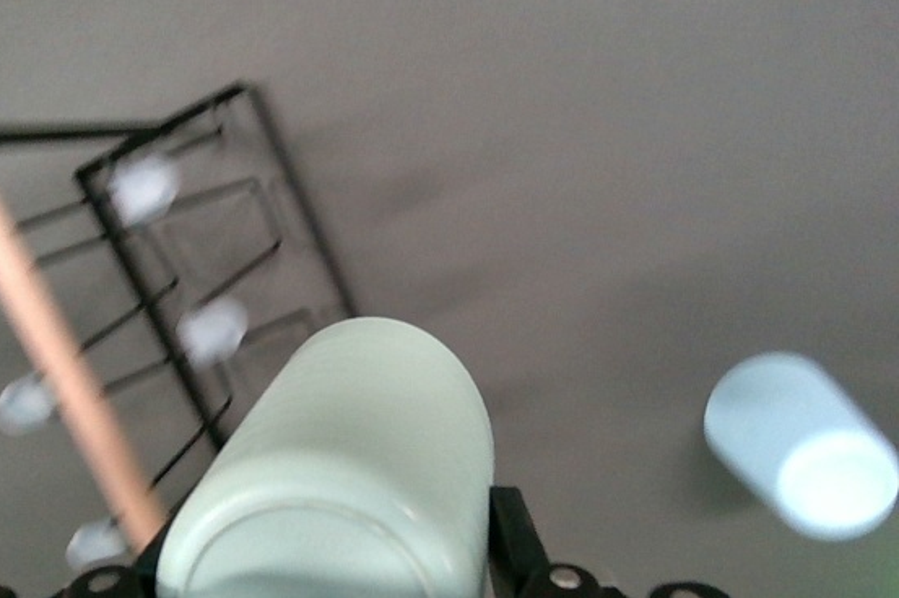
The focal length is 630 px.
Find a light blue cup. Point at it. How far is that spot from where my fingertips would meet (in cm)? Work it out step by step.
Where the fingertips would meet: pixel (341, 530), depth ≈ 16.4 cm
Light blue cup: pixel (802, 446), depth ≈ 30.6 cm
Forward = object depth − fingertip depth = 30.6 − 16.4 = 14.2 cm
Right of the fingertips ≈ 21.7 cm
Down from the fingertips ≈ 1.1 cm
Total distance = √(forward² + right² + down²) = √(14.2² + 21.7² + 1.1²) = 26.0 cm
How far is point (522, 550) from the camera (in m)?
0.12
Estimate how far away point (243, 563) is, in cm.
11.0
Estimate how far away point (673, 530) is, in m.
0.42
